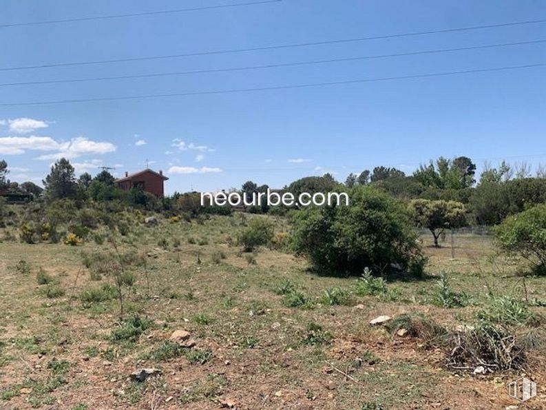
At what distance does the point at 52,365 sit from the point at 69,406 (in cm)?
123

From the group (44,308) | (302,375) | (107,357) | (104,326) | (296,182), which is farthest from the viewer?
(296,182)

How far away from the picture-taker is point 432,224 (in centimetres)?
3159

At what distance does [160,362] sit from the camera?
493 centimetres

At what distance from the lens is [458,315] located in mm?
6406

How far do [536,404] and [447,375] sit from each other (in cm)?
80

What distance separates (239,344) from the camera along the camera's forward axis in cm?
543

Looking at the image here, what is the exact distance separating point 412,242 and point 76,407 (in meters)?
11.8

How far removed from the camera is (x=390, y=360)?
184 inches

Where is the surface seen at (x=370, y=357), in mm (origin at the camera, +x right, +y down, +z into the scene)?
(1060, 1661, 4730)

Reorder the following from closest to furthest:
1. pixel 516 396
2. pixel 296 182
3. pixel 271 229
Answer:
pixel 516 396 → pixel 271 229 → pixel 296 182

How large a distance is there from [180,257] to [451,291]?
11045 mm

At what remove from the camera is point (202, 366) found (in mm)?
4766

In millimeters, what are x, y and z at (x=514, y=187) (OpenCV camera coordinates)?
(19748, -1407, 35406)

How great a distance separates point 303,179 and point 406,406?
54210 mm

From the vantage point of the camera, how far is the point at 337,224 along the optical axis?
14031 mm

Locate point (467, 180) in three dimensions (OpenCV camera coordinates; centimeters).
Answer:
(2691, -344, 6006)

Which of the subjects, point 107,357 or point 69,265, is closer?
point 107,357

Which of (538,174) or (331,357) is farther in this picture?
(538,174)

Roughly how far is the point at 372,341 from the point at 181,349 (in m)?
2.31

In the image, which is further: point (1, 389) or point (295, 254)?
point (295, 254)

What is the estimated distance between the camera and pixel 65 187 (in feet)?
160

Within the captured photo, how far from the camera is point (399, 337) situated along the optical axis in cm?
529
